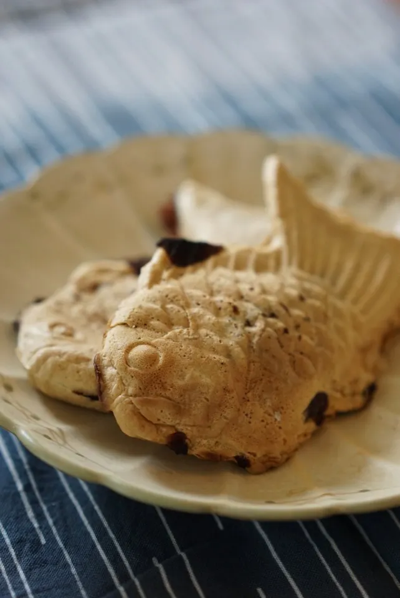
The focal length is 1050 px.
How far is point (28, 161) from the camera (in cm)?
54.2
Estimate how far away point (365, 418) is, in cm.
36.9
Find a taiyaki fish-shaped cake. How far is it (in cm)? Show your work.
Pixel: (74, 329)
Endpoints: (42, 390), (110, 260)
Size in pixels = sqrt((110 - 42)**2 + (390 - 260)**2) = 147 px
Physical size ~ 5.2 cm
Distance = focal length * physical size / size in pixels = 1050 * 5.2 / 147 = 37.1 cm
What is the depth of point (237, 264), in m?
0.375
